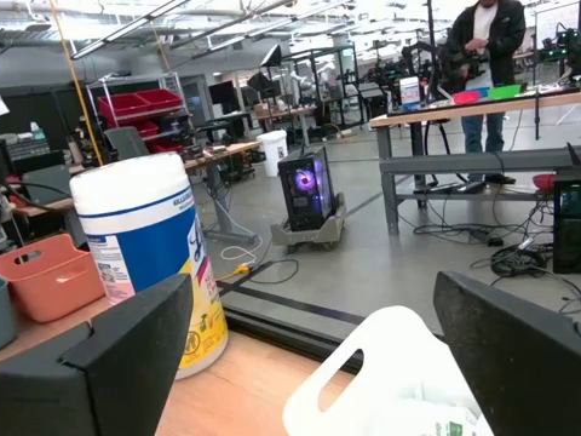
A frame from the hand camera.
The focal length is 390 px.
distant one of the surface at [234, 167], the surface at [426, 190] = the surface at [234, 167]
sensor-to-surface at [573, 151] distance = 1.6 m
the surface at [368, 191] distance to camera = 3.1 m
lens-to-surface at [271, 22] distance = 4.4 m
the surface at [133, 22] camera range = 3.3 m
the surface at [223, 391] depth from viewpoint = 0.4 m
